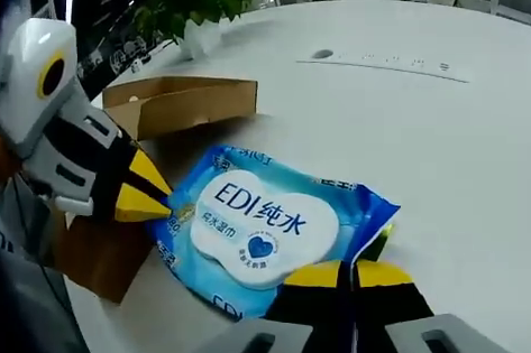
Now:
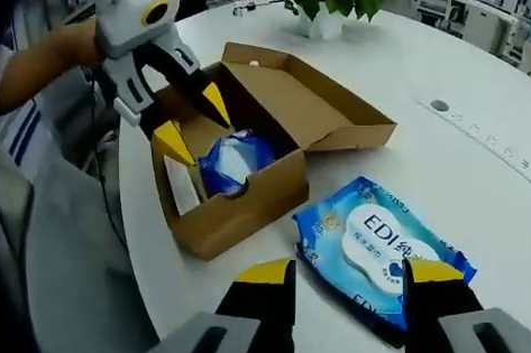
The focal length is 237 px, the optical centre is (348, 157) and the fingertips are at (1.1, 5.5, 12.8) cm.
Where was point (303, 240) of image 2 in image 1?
[158, 242]
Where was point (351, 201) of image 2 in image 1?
[206, 178]
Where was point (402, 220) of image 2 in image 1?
[265, 175]
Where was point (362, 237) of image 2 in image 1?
[211, 216]
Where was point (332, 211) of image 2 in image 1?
[186, 198]
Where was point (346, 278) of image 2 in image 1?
[203, 277]
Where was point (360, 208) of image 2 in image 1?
[214, 182]
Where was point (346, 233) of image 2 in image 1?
[195, 218]
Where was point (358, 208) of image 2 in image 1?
[211, 183]
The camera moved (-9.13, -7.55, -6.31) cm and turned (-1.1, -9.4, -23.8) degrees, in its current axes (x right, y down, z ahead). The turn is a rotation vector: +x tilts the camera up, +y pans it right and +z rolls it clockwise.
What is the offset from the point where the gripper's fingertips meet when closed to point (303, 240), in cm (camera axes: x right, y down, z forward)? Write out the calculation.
Match in image 1: (158, 242)
Lens distortion: too large to triangulate
Depth by eye ~ 21.3 cm
Right of the camera ~ -4.2 cm
Down from the camera ~ 7.9 cm
Offset = (right, down, depth) - fingertips = (-4.2, 7.9, 21.3) - (1.1, 5.5, 12.8) = (-5.3, 2.4, 8.5) cm
Would closing now pinch that exact spot? no
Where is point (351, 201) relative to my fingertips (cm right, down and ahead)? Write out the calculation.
Match in image 1: (206, 178)
Lens distortion: too large to triangulate
Depth by eye ~ 25.6 cm
Right of the camera = (x - centre x) * depth / focal length = (351 - 348) * 25.6 / 237 = 0.3 cm
Down from the camera = (y - centre y) * depth / focal length = (201 - 157) * 25.6 / 237 = 4.8 cm
Offset = (right, down, depth) - fingertips = (0.3, 4.8, 25.6) - (1.1, 5.5, 12.8) = (-0.8, -0.7, 12.8) cm
Would closing now pinch that exact spot? no
